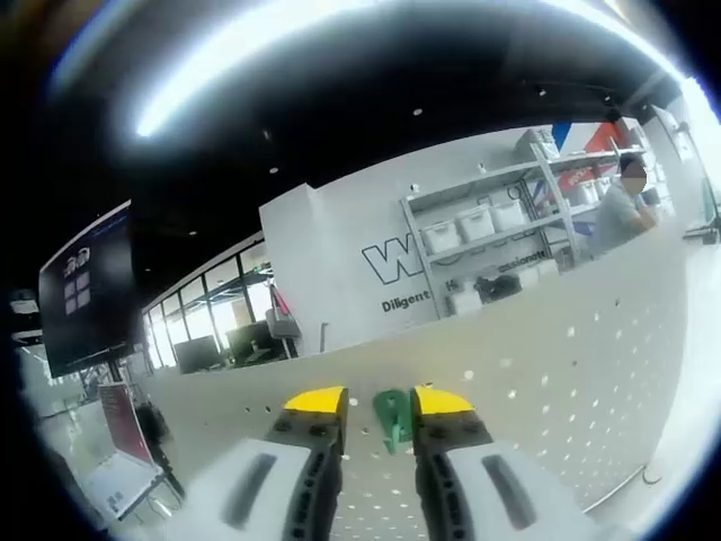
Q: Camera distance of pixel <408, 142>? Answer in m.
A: 2.512 m
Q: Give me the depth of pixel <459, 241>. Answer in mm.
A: 1958 mm
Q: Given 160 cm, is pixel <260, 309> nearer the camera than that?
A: No
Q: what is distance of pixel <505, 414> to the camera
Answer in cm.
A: 12.4 cm
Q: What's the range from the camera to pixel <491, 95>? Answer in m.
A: 1.815 m
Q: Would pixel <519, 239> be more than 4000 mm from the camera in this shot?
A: No
